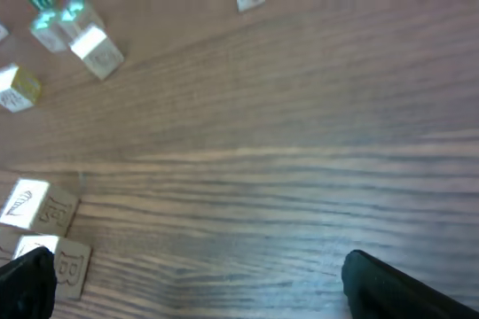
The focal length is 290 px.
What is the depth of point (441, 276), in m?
0.115
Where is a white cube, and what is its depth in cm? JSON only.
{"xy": [71, 252], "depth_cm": 16.8}
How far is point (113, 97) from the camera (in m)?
0.255
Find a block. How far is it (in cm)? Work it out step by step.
Position in the image: (40, 208)
Opposite edges: (9, 198), (73, 215)
Size in pixels = √((73 - 9)² + (215 - 198)²) = 66 px
Actual size ≈ 4.2 cm
Depth = focal length × actual size / size in pixels = 290 × 4.2 / 66 = 18.5 cm
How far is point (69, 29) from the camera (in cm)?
30.6
